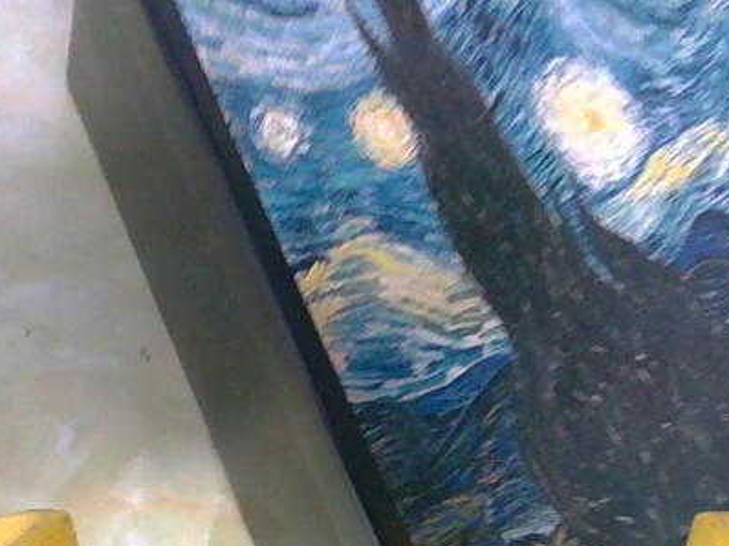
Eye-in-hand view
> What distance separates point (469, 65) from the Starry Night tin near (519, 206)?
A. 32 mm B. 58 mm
A
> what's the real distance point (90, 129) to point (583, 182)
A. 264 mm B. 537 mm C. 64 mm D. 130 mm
D
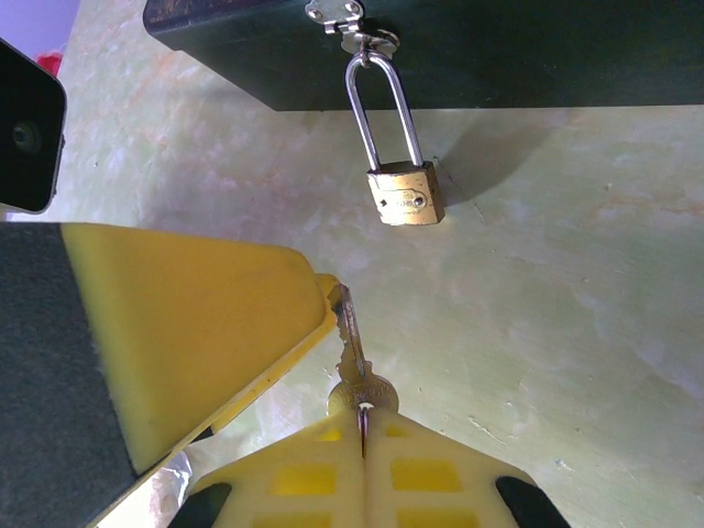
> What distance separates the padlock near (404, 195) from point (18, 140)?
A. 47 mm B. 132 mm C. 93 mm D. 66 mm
B
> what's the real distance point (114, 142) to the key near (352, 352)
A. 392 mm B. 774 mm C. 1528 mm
A
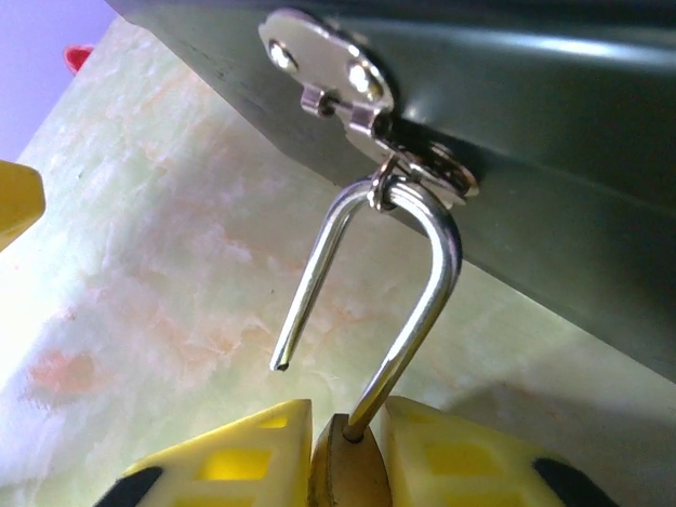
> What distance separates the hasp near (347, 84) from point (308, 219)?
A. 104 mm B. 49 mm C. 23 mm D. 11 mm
A
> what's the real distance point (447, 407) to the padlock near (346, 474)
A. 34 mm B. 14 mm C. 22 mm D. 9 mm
A
